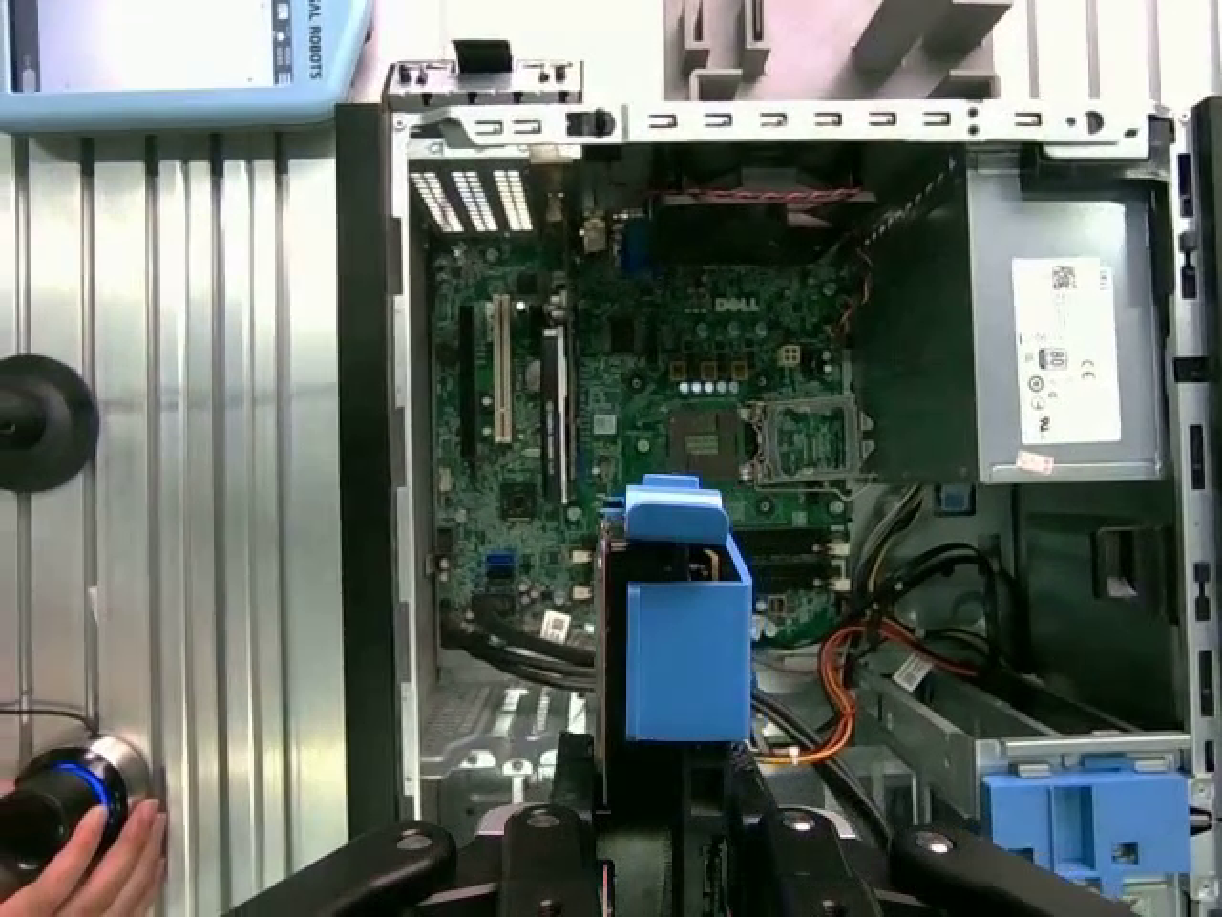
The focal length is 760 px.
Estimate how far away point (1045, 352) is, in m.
0.313
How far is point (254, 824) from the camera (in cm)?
45.6
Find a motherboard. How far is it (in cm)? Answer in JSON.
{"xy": [592, 371], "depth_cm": 44.9}
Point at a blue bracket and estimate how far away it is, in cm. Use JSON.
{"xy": [690, 629], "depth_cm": 11.4}
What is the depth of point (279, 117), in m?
0.436
